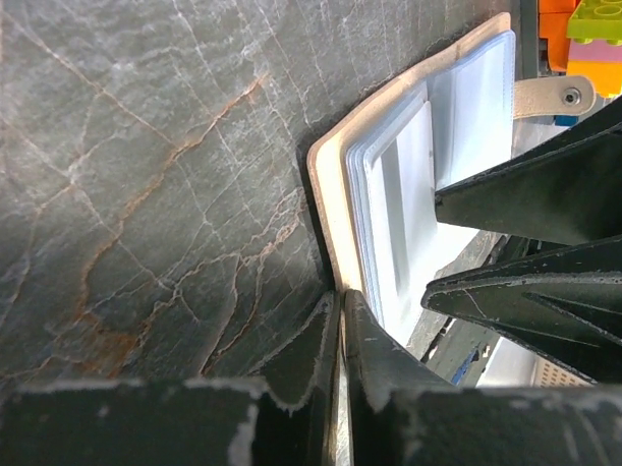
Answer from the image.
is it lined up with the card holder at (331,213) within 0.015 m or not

No

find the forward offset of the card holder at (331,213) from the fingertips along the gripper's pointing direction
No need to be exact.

~0.01 m

